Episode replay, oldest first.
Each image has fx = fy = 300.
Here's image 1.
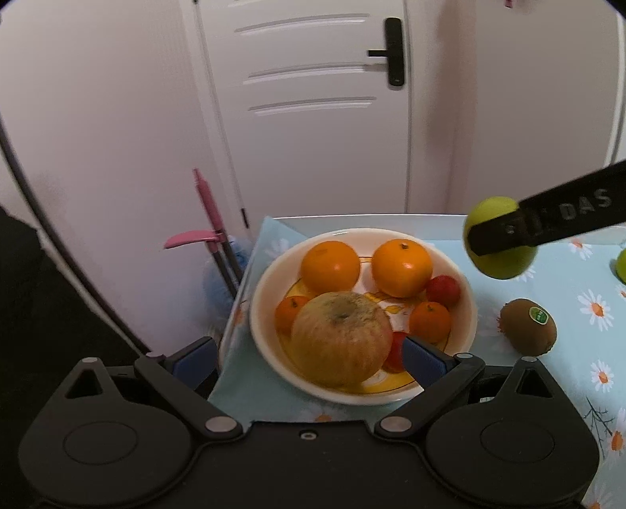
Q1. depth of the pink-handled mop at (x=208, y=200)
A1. 460 mm

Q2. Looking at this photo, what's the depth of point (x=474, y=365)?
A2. 85 mm

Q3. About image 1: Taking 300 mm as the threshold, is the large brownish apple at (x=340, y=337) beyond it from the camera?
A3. No

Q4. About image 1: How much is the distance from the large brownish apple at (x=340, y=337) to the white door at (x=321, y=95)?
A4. 1089 mm

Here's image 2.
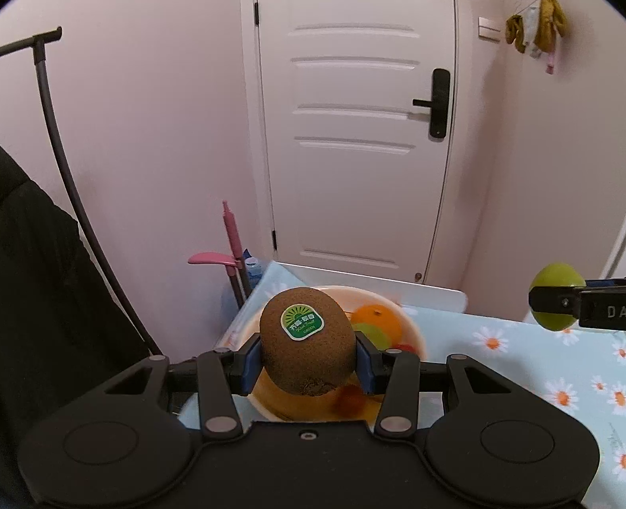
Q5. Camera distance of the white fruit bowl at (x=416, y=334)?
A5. 310 mm

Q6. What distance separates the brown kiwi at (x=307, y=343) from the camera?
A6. 122 mm

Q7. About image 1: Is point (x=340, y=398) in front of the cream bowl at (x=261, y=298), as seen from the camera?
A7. Yes

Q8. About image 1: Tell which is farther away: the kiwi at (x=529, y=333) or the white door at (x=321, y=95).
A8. The white door

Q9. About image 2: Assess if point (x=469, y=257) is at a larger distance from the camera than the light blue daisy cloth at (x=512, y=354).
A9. Yes

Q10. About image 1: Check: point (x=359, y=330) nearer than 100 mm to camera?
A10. No

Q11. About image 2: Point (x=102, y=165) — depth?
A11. 549 mm

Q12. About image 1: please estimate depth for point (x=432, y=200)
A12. 1296 mm

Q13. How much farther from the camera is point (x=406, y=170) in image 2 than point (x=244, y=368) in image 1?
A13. 916 mm

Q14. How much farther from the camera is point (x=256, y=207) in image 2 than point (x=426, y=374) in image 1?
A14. 1304 mm

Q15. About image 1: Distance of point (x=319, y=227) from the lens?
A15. 361 mm

